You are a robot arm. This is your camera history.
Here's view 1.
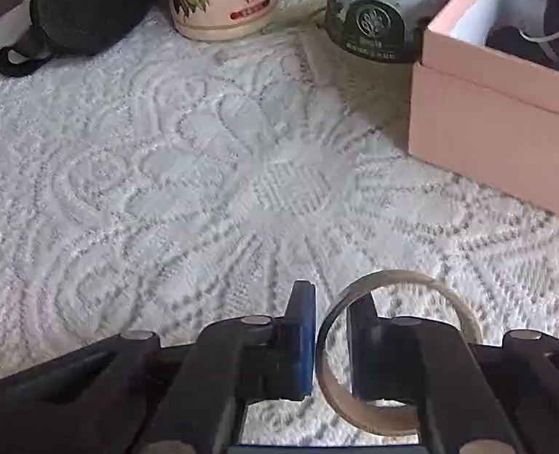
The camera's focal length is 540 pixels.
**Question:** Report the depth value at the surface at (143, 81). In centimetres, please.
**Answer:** 31.1 centimetres

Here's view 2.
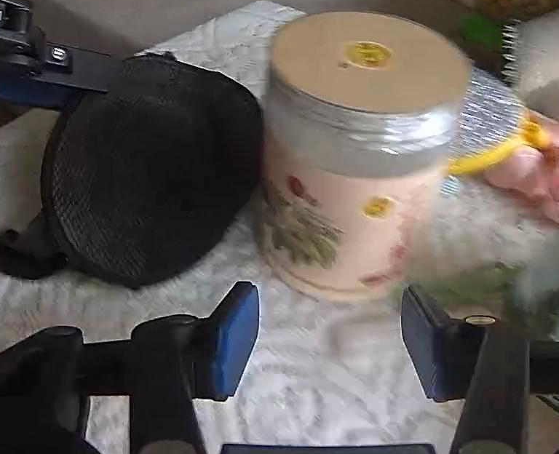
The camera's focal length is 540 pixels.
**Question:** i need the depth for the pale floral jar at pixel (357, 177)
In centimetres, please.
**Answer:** 17.8 centimetres

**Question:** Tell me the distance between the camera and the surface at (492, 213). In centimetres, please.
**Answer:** 26.8 centimetres

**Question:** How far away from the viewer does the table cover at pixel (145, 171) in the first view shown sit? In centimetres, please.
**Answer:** 26.2 centimetres

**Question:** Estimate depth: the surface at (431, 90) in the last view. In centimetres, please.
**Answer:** 17.0 centimetres

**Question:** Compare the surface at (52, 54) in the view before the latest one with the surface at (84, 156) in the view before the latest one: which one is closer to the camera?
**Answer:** the surface at (84, 156) in the view before the latest one

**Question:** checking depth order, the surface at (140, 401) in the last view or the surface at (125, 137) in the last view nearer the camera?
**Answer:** the surface at (140, 401) in the last view

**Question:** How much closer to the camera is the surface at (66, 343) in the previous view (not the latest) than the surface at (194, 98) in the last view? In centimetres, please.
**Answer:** 3.6 centimetres

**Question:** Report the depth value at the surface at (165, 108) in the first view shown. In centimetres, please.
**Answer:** 29.1 centimetres

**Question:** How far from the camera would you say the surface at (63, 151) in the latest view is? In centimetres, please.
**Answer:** 20.7 centimetres

